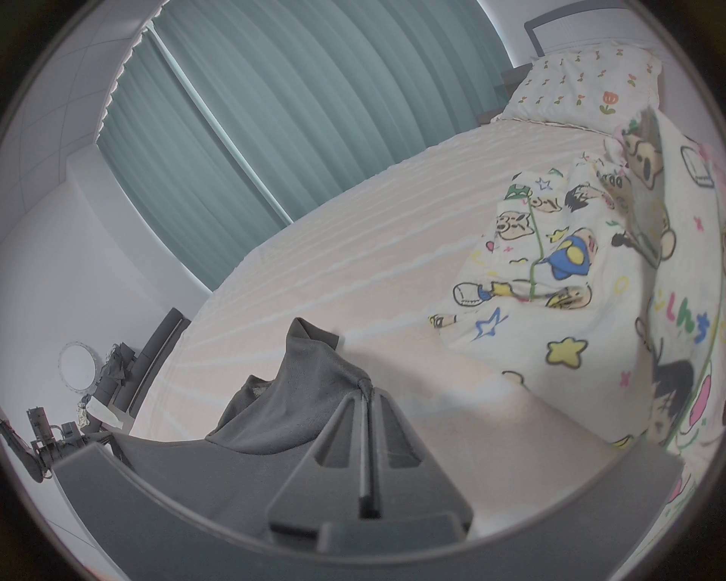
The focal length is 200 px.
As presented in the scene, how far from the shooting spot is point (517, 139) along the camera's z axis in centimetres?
35.2

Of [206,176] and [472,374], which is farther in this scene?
[206,176]

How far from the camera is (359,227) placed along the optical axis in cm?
41.4

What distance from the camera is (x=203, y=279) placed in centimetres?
193.7

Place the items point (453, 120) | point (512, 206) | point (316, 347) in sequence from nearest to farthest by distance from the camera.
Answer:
point (316, 347), point (512, 206), point (453, 120)

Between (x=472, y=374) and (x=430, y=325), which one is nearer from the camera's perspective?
(x=472, y=374)

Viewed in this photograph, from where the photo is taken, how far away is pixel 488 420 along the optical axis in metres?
0.088

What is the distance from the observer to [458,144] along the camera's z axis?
0.563 metres

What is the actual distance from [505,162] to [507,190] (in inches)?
5.94

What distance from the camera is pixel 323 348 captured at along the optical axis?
0.151 meters

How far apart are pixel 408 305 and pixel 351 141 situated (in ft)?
4.071

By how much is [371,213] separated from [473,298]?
36.0cm

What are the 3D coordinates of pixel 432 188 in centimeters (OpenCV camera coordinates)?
(14.7, -21.5, 36.9)

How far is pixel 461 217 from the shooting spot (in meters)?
0.240

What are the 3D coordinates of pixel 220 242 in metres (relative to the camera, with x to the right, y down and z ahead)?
(-1.343, -0.458, 1.574)

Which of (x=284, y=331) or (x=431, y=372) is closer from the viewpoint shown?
(x=431, y=372)

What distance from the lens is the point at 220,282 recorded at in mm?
1943

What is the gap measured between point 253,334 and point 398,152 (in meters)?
1.230

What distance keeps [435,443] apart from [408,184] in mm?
534

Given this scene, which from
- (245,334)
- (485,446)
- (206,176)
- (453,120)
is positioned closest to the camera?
(485,446)

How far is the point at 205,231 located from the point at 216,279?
64.1 cm

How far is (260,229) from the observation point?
4.814 ft

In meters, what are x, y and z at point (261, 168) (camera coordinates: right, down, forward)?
(-0.705, -0.855, 1.137)
